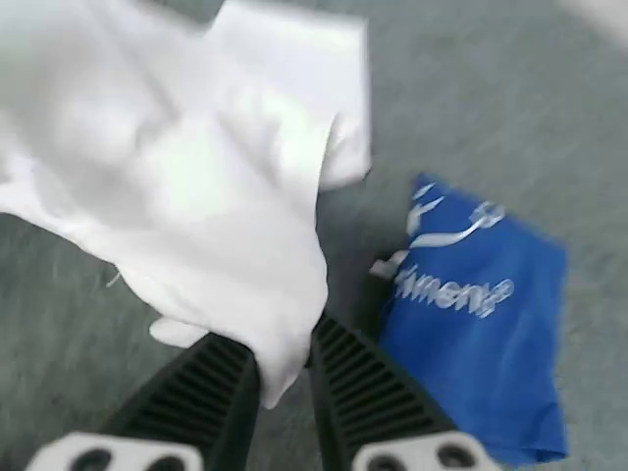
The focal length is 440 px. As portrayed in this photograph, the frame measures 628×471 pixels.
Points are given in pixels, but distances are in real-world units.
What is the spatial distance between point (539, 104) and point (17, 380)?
1.512 feet

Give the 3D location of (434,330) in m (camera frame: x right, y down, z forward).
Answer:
(0.070, 0.060, 0.280)

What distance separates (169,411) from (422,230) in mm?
226

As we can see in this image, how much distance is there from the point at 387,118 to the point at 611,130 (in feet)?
0.87

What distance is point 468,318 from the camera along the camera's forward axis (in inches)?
11.31

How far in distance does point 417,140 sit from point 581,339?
22.6 centimetres

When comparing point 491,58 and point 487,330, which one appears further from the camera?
point 491,58

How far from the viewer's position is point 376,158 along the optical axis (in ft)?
1.14

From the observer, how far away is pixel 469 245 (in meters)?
0.29

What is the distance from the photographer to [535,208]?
0.40 metres

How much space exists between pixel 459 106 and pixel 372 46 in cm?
9.2

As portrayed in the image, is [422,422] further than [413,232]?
No

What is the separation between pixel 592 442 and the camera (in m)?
0.37

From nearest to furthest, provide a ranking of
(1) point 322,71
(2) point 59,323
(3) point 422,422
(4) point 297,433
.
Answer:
(3) point 422,422 → (2) point 59,323 → (4) point 297,433 → (1) point 322,71

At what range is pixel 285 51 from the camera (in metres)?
0.33

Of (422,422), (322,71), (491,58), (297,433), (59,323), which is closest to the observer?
(422,422)

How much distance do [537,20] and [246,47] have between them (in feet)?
1.00

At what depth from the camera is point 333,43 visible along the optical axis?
34.9 cm

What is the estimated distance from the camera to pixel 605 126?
0.45 m

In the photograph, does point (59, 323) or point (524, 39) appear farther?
point (524, 39)

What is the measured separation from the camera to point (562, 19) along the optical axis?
45.7cm

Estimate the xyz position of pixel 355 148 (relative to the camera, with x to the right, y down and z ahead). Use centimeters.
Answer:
(2.5, -6.7, 34.0)

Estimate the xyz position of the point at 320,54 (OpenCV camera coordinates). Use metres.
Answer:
(-0.003, -0.141, 0.344)
